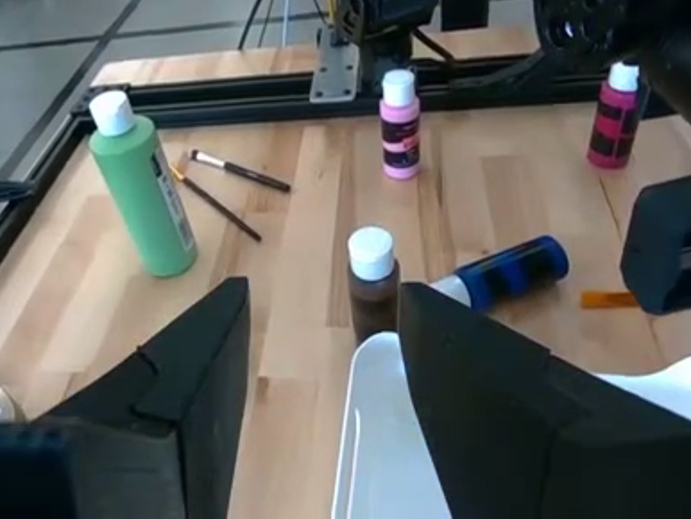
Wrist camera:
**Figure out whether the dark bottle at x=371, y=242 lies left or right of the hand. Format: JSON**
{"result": "right"}

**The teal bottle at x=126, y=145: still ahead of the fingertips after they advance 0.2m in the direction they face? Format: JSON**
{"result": true}

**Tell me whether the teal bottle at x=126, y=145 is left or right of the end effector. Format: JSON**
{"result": "left"}

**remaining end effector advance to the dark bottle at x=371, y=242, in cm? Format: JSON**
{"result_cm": 22.6}

